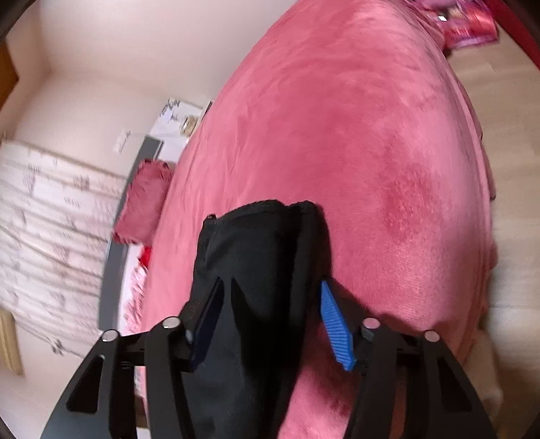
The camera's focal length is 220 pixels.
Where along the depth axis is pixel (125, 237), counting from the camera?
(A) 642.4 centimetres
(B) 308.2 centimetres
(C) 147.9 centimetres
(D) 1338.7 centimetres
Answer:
(C)
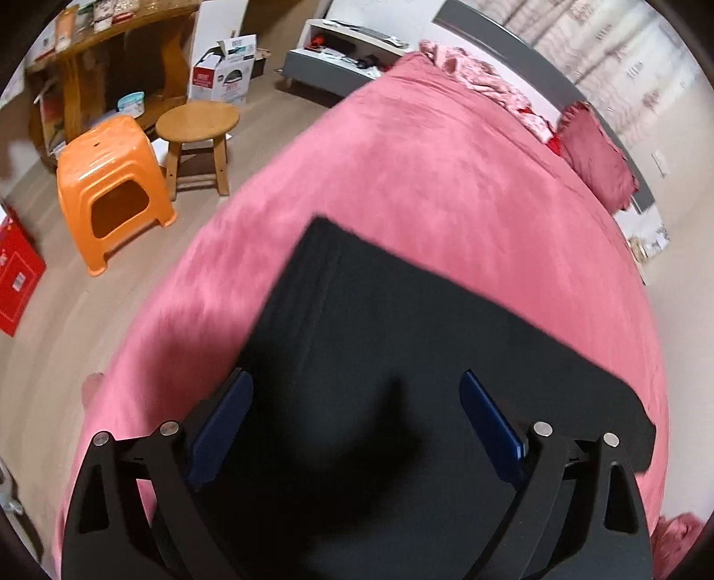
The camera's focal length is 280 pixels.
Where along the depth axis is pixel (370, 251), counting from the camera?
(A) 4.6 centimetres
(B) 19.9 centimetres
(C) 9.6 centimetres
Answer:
(B)
